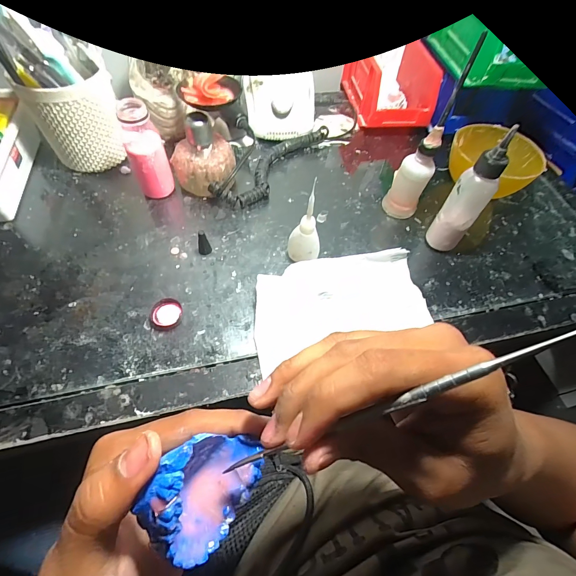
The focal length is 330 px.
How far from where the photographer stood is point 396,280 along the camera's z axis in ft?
1.196

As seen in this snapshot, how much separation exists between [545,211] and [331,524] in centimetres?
46.9

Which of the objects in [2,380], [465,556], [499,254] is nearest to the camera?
[465,556]

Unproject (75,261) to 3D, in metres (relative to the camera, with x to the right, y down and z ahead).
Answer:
(-0.233, -0.029, 0.356)

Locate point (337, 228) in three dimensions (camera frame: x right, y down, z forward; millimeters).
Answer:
(62, -75, 410)

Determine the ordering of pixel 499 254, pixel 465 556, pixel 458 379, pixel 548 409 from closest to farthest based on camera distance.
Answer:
1. pixel 458 379
2. pixel 465 556
3. pixel 499 254
4. pixel 548 409

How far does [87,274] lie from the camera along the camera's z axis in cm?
34.9

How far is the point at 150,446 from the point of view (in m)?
0.135

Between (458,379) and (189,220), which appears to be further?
(189,220)

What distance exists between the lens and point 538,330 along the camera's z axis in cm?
35.5

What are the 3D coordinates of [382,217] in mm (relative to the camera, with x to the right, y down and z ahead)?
(124, -93, 426)

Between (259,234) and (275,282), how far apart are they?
0.089 meters

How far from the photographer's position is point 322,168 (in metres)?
0.468

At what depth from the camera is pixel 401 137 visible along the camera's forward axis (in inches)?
20.12

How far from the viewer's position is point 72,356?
303 millimetres

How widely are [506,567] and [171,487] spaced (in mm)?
221

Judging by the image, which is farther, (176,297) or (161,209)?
(161,209)

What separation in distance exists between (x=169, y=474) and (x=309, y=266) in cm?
24.8

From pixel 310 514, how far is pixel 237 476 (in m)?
0.136

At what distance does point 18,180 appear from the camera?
39.3 cm

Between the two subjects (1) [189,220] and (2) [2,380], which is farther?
(1) [189,220]

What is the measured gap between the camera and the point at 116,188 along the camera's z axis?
1.376ft

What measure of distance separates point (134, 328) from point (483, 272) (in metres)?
0.392
